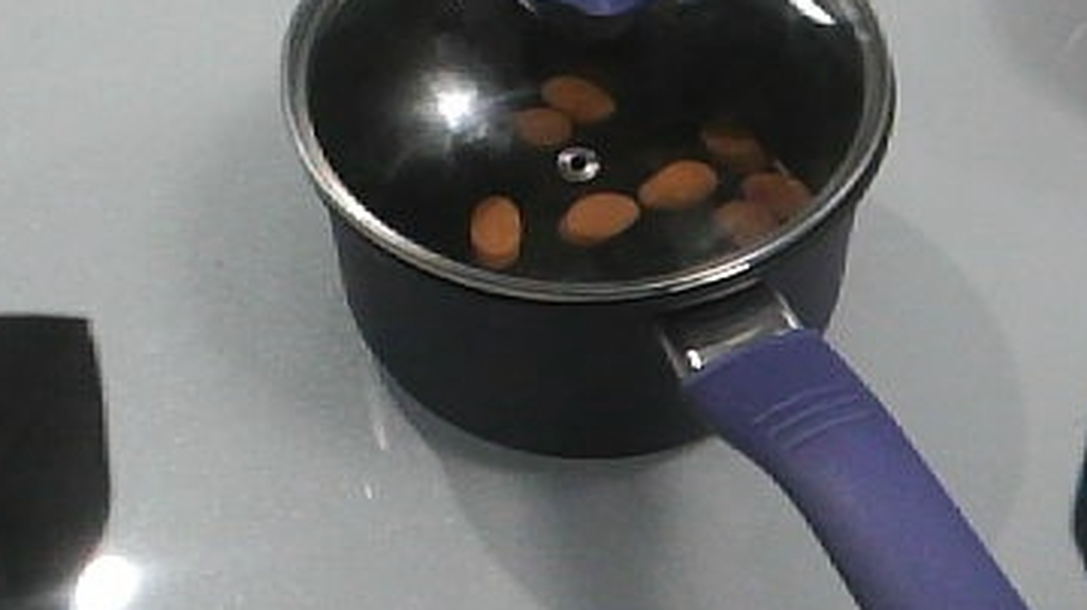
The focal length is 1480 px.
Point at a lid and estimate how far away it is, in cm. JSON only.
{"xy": [596, 83], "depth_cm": 47.8}
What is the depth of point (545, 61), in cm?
47.0
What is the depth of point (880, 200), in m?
0.504
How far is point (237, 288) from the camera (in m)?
0.479
